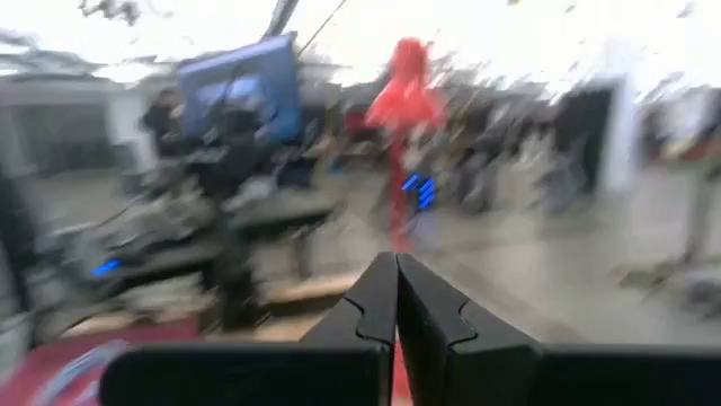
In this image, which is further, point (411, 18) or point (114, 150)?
point (411, 18)

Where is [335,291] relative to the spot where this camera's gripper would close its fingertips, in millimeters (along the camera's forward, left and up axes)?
(841, 76, -204)

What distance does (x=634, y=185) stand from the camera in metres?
5.289

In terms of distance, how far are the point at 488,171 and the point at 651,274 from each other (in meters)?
2.800

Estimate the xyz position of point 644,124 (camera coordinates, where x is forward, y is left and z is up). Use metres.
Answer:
(4.959, -3.903, 1.109)

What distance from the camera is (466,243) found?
14.409ft

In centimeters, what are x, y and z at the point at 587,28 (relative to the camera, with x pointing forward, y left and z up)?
(517.5, -325.1, 252.7)

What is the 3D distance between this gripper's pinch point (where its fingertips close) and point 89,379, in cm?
76.1

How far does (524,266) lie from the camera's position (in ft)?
11.951

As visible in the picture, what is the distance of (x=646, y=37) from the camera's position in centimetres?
477.8

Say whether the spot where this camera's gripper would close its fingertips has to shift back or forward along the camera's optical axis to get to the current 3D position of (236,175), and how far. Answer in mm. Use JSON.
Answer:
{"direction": "forward", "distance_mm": 418}

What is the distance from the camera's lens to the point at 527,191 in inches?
236.39

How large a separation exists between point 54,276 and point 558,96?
6316 mm

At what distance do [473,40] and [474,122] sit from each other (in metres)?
1.191

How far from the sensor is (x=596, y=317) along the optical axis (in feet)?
8.902

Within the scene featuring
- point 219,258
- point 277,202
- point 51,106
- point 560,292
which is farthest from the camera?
point 51,106

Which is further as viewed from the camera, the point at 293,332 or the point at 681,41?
the point at 681,41

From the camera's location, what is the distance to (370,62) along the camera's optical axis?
16.048 ft

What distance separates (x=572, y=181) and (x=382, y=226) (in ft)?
10.694

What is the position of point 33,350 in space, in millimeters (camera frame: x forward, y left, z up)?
(630, 568, -251)

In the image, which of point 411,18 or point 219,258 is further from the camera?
point 411,18

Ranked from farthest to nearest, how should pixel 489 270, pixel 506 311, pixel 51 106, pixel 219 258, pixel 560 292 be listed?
pixel 51 106 > pixel 489 270 > pixel 560 292 > pixel 506 311 > pixel 219 258

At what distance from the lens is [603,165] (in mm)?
5541

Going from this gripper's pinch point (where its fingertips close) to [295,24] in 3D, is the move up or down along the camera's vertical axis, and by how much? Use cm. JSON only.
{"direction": "up", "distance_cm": 208.2}

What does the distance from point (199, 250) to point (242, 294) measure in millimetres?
390

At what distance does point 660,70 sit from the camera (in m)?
4.761

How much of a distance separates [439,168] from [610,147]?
2.522 meters
